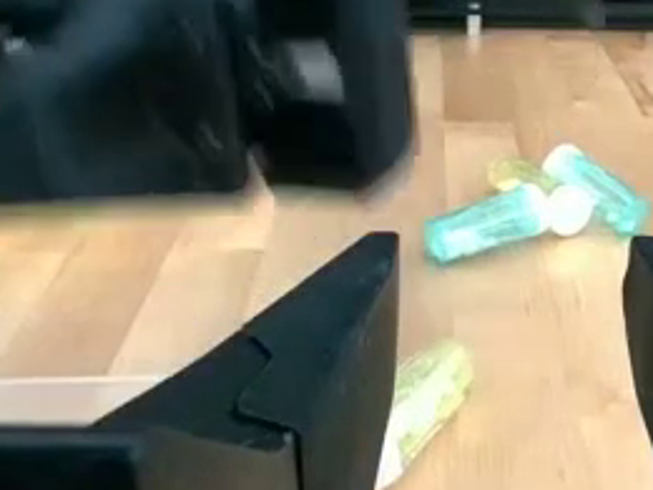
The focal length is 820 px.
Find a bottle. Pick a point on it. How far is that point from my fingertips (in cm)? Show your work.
Where the fingertips would meet: at (517, 275), depth ≈ 11.0 cm
Bottle: at (571, 167), depth ≈ 48.1 cm
Ahead = object depth - fingertip depth = 48.1 - 11.0 = 37.1 cm
Right of the fingertips ≈ 6.6 cm
Down from the fingertips ≈ 0.1 cm
Distance = √(ahead² + right² + down²) = √(37.1² + 6.6² + 0.1²) = 37.7 cm
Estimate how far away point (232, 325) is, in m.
0.384
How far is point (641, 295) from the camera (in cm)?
9.6
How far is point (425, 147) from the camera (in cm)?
56.5
